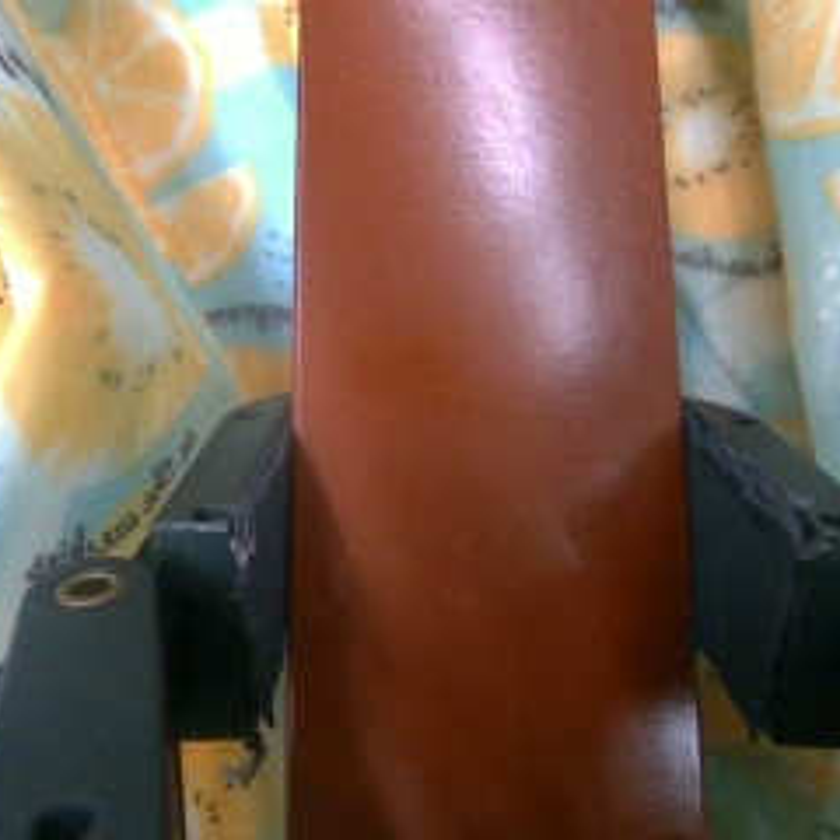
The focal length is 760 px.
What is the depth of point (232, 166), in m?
0.152
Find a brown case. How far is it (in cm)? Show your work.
Position in the image: (481, 435)
Endpoints: (295, 419), (677, 419)
Span in the image = 677 - 295 = 382 px
Actual span ≈ 4.7 cm
Distance from the camera = focal length × actual span / span in the image = 760 × 4.7 / 382 = 9.4 cm
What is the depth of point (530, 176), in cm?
9.7
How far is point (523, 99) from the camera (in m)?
0.099
